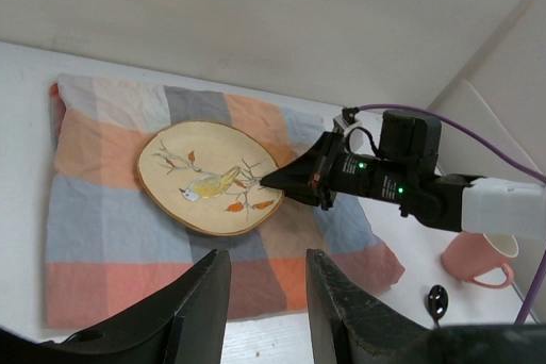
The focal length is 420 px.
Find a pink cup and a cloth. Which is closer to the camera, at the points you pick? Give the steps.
Pink cup: pixel (472, 255), depth: about 67.6 cm
Cloth: pixel (116, 248), depth: about 46.4 cm
Comparison: 46.4 < 67.6
Answer: cloth
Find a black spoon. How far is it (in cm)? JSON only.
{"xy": [439, 298], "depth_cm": 64.9}
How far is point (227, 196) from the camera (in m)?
0.580
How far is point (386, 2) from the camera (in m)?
0.723
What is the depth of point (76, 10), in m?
0.575
